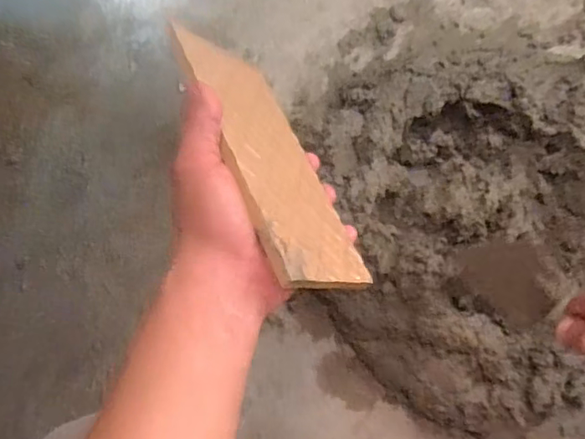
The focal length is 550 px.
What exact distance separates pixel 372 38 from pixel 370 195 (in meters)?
0.257

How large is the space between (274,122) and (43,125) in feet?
1.421

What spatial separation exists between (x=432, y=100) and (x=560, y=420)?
0.394 metres

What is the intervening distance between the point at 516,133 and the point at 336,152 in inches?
9.24

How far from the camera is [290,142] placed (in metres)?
0.401

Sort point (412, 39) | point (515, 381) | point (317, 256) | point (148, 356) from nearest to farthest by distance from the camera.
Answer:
1. point (148, 356)
2. point (317, 256)
3. point (515, 381)
4. point (412, 39)

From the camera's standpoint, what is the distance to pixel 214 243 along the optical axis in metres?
0.294

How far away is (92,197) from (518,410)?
548 mm

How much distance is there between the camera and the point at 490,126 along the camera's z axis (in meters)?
0.675

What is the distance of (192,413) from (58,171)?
521mm

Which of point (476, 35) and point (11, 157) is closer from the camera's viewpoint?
point (11, 157)

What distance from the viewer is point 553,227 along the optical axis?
0.656 m

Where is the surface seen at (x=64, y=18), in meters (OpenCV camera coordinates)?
(-0.309, -0.273, 0.740)

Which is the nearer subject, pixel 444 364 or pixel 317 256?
pixel 317 256

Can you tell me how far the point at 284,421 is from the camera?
610mm

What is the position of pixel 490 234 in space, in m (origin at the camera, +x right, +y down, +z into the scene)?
(0.238, 0.018, 0.654)

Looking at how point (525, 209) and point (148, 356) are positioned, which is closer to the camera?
point (148, 356)

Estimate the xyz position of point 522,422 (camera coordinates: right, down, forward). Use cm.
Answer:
(23.8, 21.0, 56.5)

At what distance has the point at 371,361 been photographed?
24.27 inches

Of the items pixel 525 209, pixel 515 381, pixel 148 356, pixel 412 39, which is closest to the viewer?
pixel 148 356

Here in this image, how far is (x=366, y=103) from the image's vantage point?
655mm

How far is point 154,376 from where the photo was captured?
25.9 centimetres

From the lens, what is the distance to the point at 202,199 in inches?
11.79
